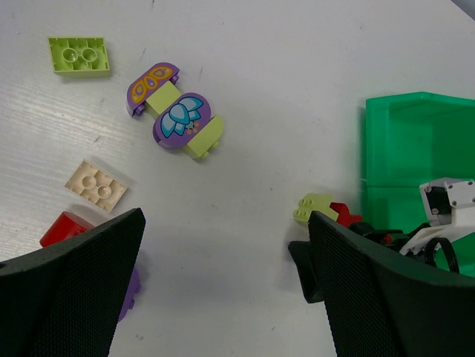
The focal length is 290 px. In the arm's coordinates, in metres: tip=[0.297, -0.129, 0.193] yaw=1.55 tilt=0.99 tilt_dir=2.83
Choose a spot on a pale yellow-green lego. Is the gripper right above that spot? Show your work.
Pale yellow-green lego: pixel (205, 140)
Spot straight below the gripper: (165, 202)
Offset right in the picture: about 0.034 m
Offset up in the picture: about 0.065 m
Picture right, in the arm's axes = (cos(yaw), sin(yaw)) = (cos(1.55), sin(1.55)) = (0.021, 1.000)
Picture up, in the arm's axes = (-sin(yaw), cos(yaw)) = (-1.000, 0.021)
Move = offset right * picture right + offset up * picture up = 0.034 * (0.021, 1.000) + 0.065 * (-1.000, 0.021) = (-0.064, 0.035) m
Target = tip + move = (0.297, -0.129) + (-0.064, 0.035) = (0.233, -0.094) m
Distance to move = sqrt((-0.064)^2 + 0.035^2) = 0.073 m
Lined up (within 0.02 m)? 0.073 >= 0.02, so no
